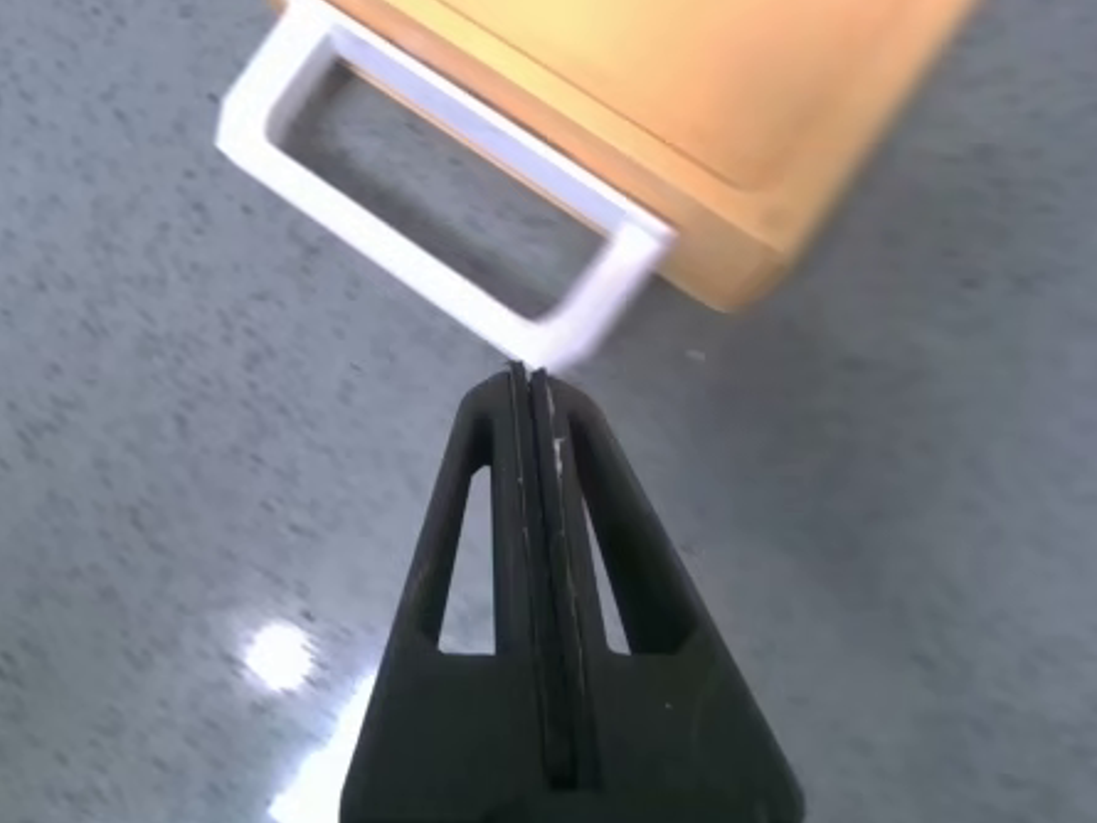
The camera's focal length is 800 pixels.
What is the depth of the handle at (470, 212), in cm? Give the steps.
Physical size ≈ 14.7 cm
Opposite edges: (249, 64), (620, 312)
Size in the image = √((620 - 249)² + (312 - 64)²) = 446 px
Distance = focal length × physical size / size in the image = 800 × 14.7 / 446 = 26.4 cm
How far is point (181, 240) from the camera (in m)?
0.307
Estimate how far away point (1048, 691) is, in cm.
26.2
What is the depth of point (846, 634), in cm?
27.0
